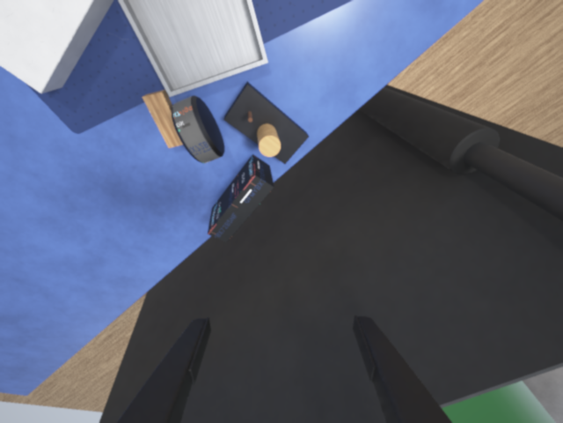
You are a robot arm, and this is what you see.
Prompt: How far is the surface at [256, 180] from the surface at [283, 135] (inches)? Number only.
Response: 3.4

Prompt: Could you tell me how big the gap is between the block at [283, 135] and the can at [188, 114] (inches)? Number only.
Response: 0.6

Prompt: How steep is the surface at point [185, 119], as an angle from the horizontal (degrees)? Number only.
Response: 39

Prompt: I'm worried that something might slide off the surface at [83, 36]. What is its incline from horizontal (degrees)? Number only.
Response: 90

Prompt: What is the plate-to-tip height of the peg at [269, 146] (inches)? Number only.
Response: 2.0

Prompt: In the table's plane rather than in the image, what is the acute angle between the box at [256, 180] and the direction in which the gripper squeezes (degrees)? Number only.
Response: 50

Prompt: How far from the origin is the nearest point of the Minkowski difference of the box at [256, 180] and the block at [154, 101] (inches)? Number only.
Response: 3.7

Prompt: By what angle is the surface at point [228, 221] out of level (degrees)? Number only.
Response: 0

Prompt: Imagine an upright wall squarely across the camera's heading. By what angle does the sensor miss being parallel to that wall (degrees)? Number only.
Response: 53

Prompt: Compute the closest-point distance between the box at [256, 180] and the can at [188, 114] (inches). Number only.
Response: 1.8

